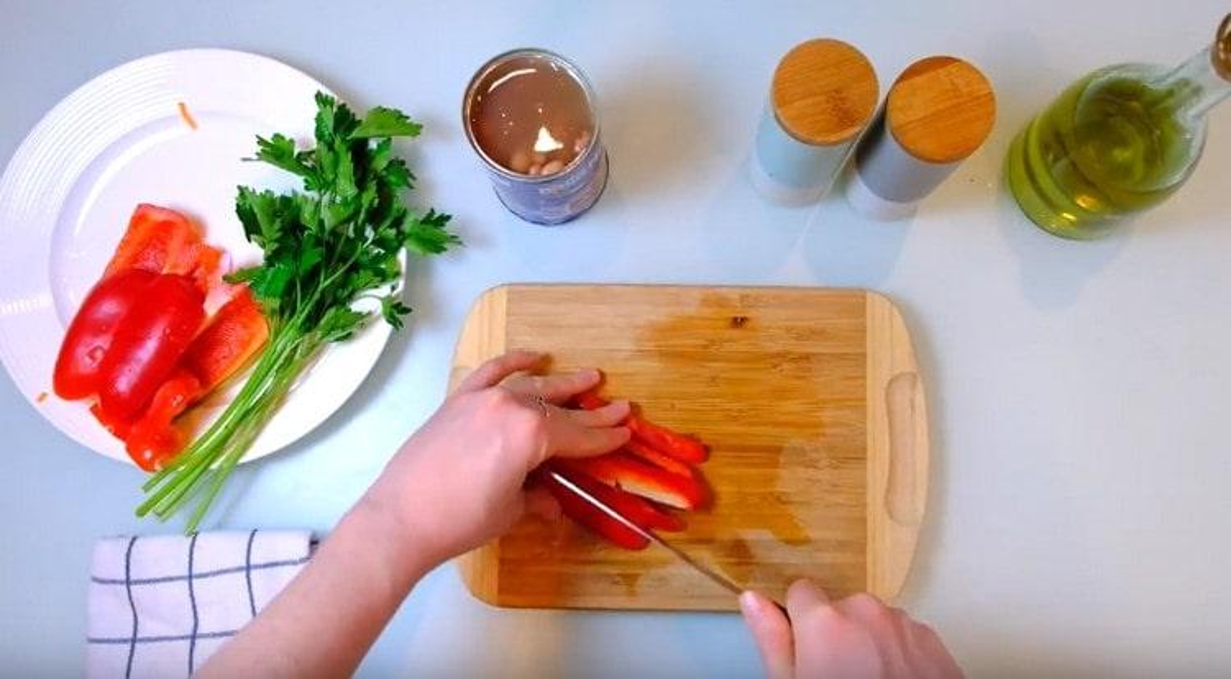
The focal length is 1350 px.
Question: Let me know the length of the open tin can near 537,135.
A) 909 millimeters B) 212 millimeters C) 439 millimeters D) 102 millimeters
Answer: D) 102 millimeters

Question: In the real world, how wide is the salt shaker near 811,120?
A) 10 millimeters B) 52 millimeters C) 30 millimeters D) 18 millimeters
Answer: B) 52 millimeters

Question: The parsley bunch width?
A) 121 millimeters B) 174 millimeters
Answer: A) 121 millimeters

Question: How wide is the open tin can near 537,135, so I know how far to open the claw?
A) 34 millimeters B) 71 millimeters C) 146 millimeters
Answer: B) 71 millimeters

